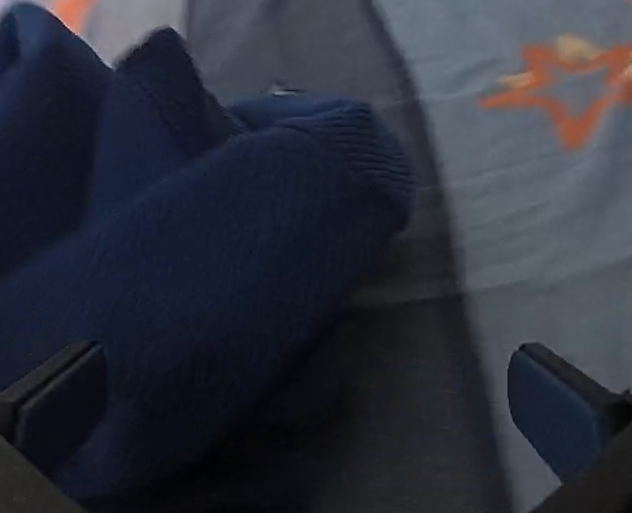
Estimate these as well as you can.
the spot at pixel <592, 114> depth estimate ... 36.0 cm
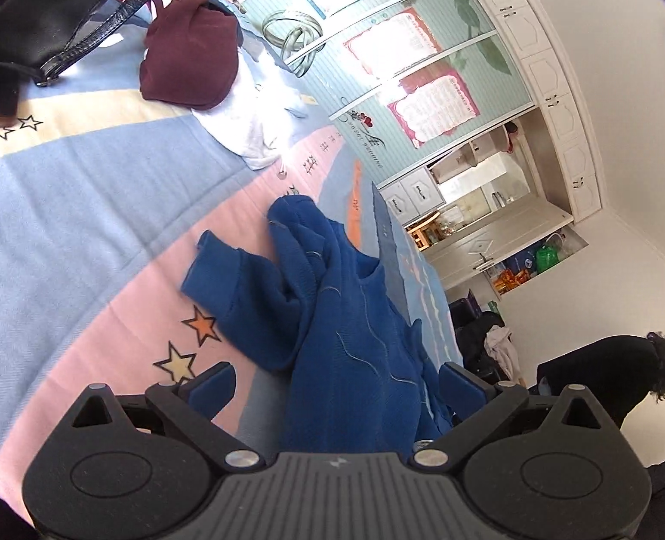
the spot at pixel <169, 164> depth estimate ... 27.9 cm
